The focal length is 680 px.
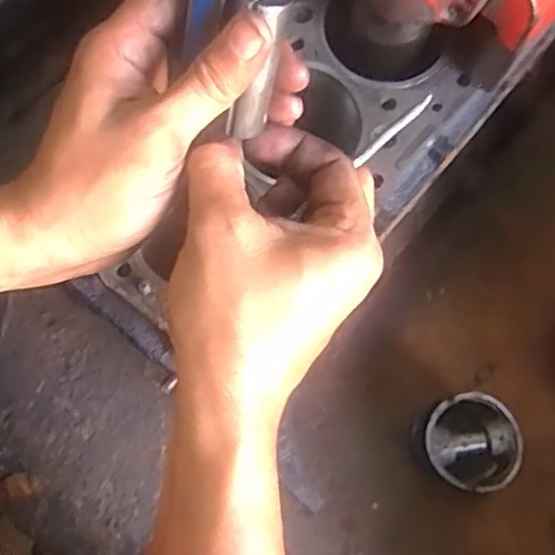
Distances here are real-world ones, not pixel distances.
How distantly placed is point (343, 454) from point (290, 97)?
1.768 feet

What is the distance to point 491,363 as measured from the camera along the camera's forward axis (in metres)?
0.78

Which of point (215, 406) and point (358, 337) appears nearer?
point (215, 406)

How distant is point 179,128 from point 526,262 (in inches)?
24.99

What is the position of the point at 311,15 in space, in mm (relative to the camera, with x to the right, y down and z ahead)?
(24, -199, 529)

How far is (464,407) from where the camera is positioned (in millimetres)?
707

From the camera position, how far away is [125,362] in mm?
752

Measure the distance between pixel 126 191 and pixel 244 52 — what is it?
0.07 metres

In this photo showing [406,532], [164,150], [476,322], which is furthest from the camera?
[476,322]

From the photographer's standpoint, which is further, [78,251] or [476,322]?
[476,322]

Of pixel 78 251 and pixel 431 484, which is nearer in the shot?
pixel 78 251

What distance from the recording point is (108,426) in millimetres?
732

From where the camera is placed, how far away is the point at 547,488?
0.73 metres

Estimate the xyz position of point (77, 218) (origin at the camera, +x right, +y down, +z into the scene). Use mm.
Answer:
(-78, -23, 256)

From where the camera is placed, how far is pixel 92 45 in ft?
0.84

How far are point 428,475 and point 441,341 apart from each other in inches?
5.92

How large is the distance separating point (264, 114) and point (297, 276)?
2.98 inches

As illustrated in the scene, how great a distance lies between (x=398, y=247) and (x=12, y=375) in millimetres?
444

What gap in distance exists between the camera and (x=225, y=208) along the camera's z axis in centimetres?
25.7

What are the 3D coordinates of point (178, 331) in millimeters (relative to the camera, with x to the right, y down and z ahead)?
(-39, 21, 260)

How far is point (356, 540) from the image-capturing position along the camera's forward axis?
71.7 centimetres

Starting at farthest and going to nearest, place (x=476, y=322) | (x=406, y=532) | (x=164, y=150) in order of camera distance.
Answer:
1. (x=476, y=322)
2. (x=406, y=532)
3. (x=164, y=150)

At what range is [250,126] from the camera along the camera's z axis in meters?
0.28
